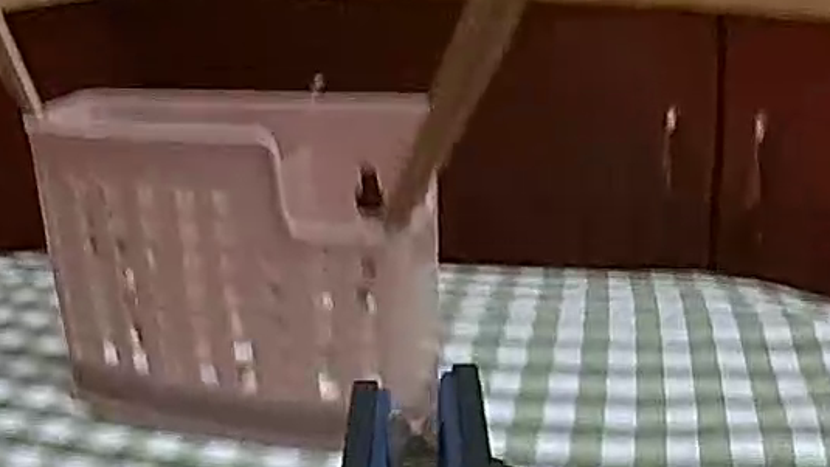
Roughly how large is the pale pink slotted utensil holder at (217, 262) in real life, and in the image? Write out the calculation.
True size ≈ 15.7 cm
Edge pixels: (232, 93), (232, 432)
Size in pixels = 432 - 93 = 339 px
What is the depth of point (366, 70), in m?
0.896
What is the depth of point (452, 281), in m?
0.611
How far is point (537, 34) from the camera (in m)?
0.784
